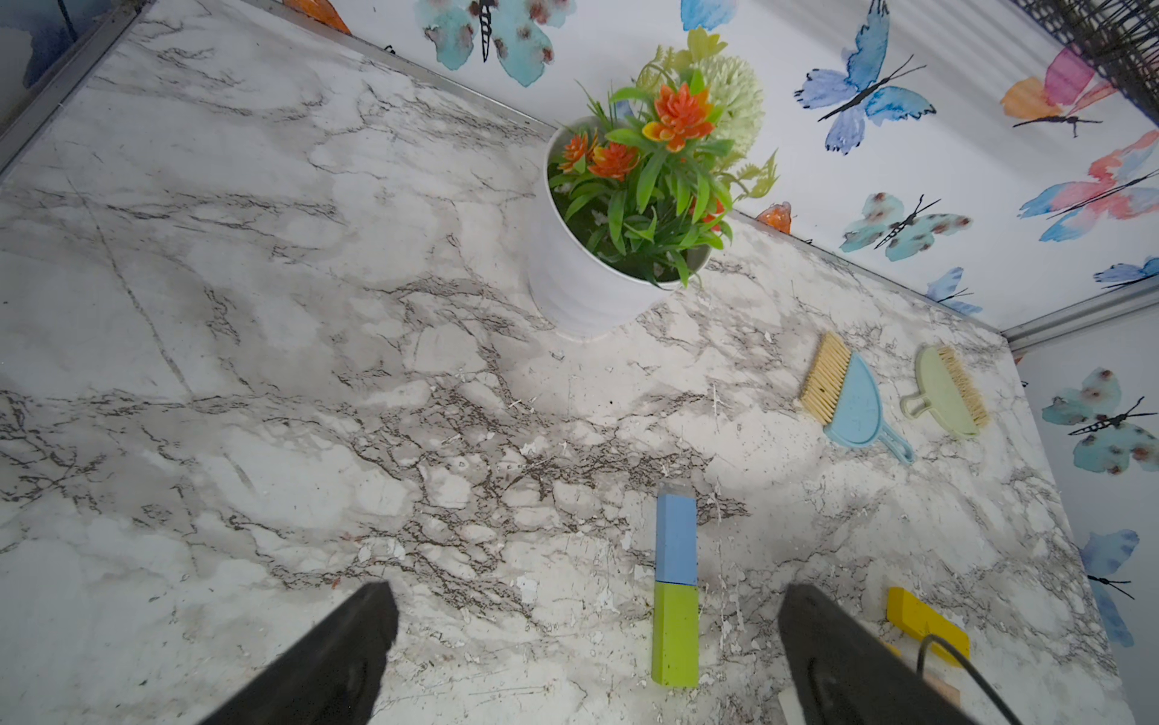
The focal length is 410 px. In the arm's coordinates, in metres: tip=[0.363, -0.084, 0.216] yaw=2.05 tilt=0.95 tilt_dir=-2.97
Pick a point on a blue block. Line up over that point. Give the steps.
Blue block: at (673, 507)
Where the gripper would land: (466, 577)
Offset right in the picture ≈ 0.153 m
Offset up in the picture ≈ 0.045 m
Picture right, in the arm's axes = (cos(yaw), sin(yaw)) = (cos(2.05), sin(2.05)) = (-0.461, 0.887)
Picture up, in the arm's axes = (-sin(yaw), cos(yaw)) = (-0.887, -0.461)
Move = offset right * picture right + offset up * picture up = 0.153 * (-0.461, 0.887) + 0.045 * (-0.887, -0.461) = (-0.110, 0.115) m
New position = tip + move = (0.363, -0.084) + (-0.110, 0.115) = (0.253, 0.031) m
Length of the move = sqrt((-0.110)^2 + 0.115^2) = 0.159 m
Lined up already (within 0.02 m)? 0.159 >= 0.02, so no
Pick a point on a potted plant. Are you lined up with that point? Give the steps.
Potted plant: at (646, 174)
Where the gripper would land: (466, 577)
Offset right in the picture ≈ 0.040 m
Offset up in the picture ≈ 0.164 m
Picture right, in the arm's axes = (cos(yaw), sin(yaw)) = (cos(2.05), sin(2.05)) = (-0.461, 0.887)
Picture up, in the arm's axes = (-sin(yaw), cos(yaw)) = (-0.887, -0.461)
Move = offset right * picture right + offset up * picture up = 0.040 * (-0.461, 0.887) + 0.164 * (-0.887, -0.461) = (-0.164, -0.040) m
New position = tip + move = (0.363, -0.084) + (-0.164, -0.040) = (0.199, -0.124) m
Length of the move = sqrt((-0.164)^2 + (-0.040)^2) = 0.169 m
Lined up (within 0.02 m)? 0.169 >= 0.02, so no
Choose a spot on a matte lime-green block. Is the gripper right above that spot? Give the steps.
Matte lime-green block: at (678, 597)
Where the gripper would land: (466, 577)
Offset right in the picture ≈ 0.151 m
Offset up in the picture ≈ -0.014 m
Picture right, in the arm's axes = (cos(yaw), sin(yaw)) = (cos(2.05), sin(2.05)) = (-0.461, 0.887)
Picture up, in the arm's axes = (-sin(yaw), cos(yaw)) = (-0.887, -0.461)
Move = offset right * picture right + offset up * picture up = 0.151 * (-0.461, 0.887) + (-0.014) * (-0.887, -0.461) = (-0.057, 0.140) m
New position = tip + move = (0.363, -0.084) + (-0.057, 0.140) = (0.306, 0.056) m
Length of the move = sqrt((-0.057)^2 + 0.140^2) = 0.151 m
Lined up (within 0.02 m)? 0.151 >= 0.02, so no
